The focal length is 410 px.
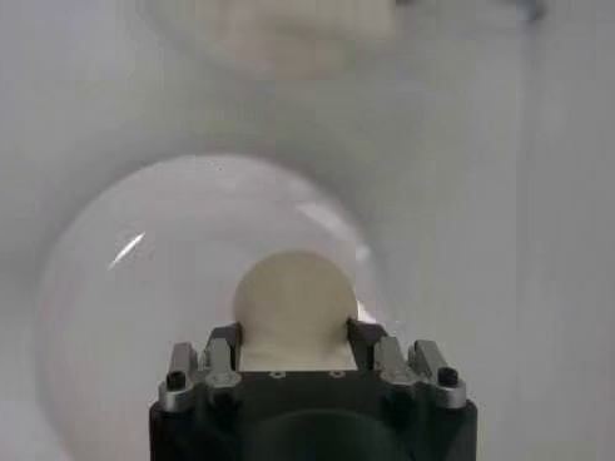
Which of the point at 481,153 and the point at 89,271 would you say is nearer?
the point at 89,271

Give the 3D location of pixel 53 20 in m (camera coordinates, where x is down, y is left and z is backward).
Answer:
(-0.181, 0.220, -0.342)

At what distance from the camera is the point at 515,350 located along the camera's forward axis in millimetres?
506

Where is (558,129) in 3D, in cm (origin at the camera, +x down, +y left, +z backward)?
(-12.3, -30.6, -52.7)

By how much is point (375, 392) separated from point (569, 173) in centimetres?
49.9

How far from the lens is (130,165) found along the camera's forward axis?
36.1 cm

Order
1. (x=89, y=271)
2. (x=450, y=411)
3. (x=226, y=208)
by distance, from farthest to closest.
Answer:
(x=226, y=208) → (x=89, y=271) → (x=450, y=411)

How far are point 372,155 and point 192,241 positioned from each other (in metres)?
0.208

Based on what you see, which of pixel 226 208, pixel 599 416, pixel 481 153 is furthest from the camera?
pixel 599 416

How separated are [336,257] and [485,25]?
0.329m

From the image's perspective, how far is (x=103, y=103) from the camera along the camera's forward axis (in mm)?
354

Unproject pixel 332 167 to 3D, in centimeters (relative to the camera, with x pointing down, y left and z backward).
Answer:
(-6.5, -2.5, -42.8)

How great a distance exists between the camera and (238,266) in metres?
0.387

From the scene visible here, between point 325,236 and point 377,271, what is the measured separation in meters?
0.080

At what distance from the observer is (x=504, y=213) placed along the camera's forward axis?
1.644 feet

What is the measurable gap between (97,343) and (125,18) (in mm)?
291

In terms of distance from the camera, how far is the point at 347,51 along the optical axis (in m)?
0.433

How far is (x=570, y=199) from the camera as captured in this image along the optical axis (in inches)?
20.96

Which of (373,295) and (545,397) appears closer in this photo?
(373,295)

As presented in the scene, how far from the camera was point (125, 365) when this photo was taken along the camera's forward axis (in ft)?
1.158

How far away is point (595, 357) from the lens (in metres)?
0.543

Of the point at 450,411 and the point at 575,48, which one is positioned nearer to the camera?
the point at 450,411

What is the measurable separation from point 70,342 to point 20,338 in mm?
42
